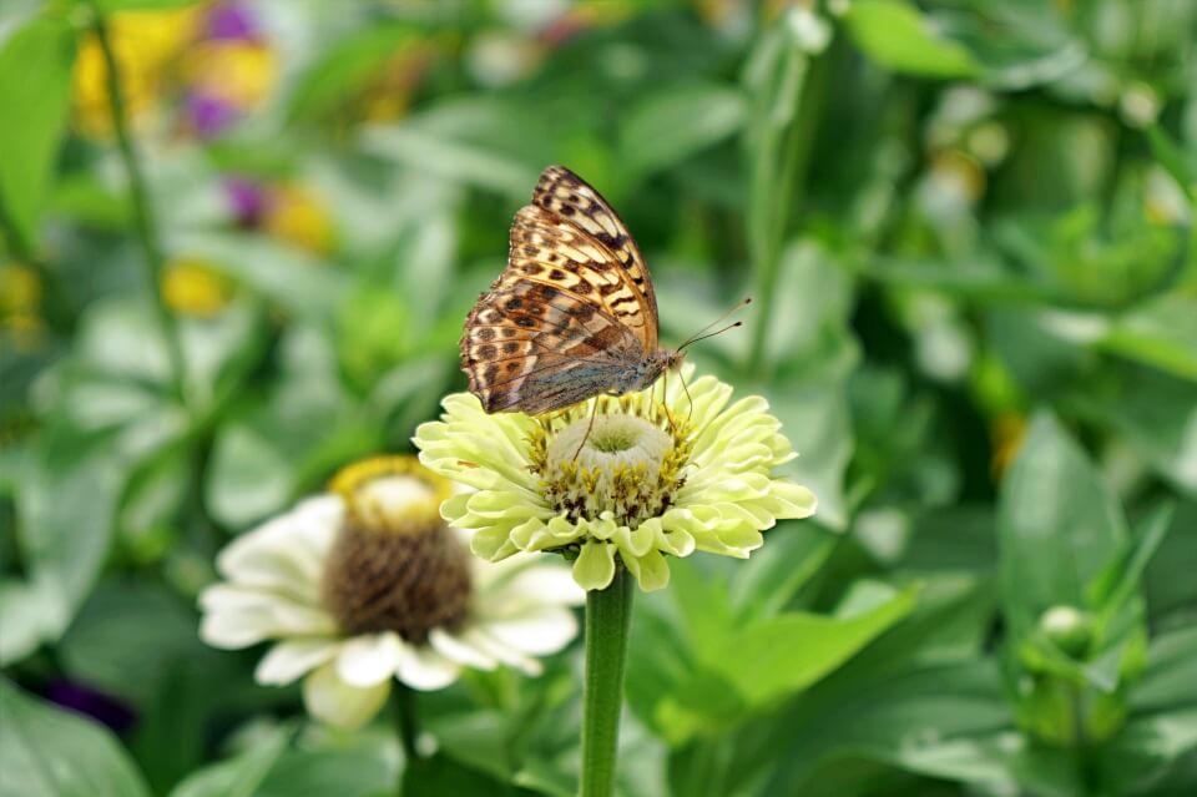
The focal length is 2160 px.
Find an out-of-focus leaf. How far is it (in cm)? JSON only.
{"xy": [1052, 526], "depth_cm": 38.0}
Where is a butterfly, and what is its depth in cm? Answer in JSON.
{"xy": [565, 308], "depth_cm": 32.8}
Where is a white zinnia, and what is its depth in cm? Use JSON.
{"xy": [379, 656], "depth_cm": 35.5}
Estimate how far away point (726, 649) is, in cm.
34.8
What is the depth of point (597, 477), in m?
0.314
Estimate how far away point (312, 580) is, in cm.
37.7
